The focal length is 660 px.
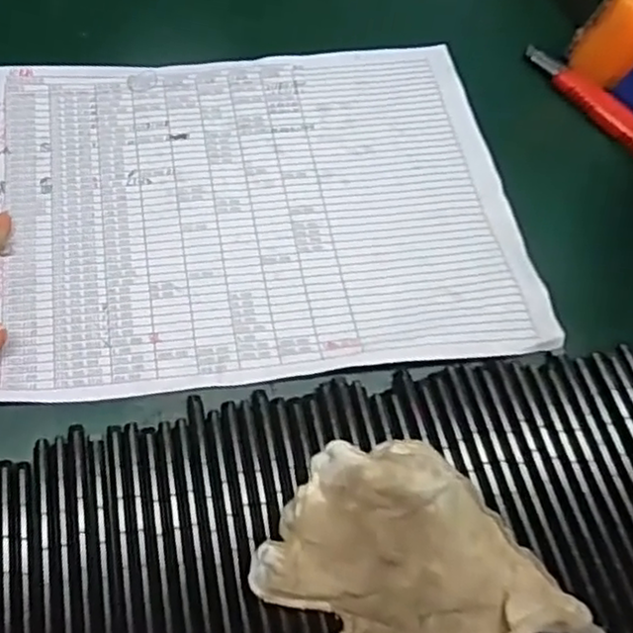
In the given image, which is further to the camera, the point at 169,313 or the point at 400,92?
the point at 400,92

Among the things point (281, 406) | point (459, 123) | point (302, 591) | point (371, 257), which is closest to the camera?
point (302, 591)

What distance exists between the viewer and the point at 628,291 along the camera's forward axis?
43.4 centimetres

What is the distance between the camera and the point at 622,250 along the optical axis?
436mm

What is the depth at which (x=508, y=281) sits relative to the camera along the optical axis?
0.381 metres

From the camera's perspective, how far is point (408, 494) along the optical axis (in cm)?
30.3

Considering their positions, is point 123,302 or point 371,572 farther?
point 123,302

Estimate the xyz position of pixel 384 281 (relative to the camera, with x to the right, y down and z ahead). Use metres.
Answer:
(0.032, -0.021, 0.371)

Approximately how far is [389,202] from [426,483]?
161mm

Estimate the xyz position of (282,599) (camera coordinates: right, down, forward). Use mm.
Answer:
(-18, 110, 286)

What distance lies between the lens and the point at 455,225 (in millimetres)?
395

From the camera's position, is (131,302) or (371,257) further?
(371,257)

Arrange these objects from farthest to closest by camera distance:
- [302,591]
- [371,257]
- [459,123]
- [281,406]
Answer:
[459,123] > [371,257] > [281,406] > [302,591]

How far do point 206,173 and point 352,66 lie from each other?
12.6 cm

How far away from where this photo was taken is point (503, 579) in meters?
0.308

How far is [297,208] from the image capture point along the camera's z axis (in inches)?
14.86

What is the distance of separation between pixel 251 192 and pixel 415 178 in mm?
97

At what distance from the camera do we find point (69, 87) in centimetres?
37.5

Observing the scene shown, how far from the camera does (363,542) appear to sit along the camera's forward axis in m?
0.301

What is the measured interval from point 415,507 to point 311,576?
5.1 cm

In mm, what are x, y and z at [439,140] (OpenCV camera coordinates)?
(70, -108, 416)

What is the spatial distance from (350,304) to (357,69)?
16.3cm

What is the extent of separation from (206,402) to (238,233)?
0.096 meters
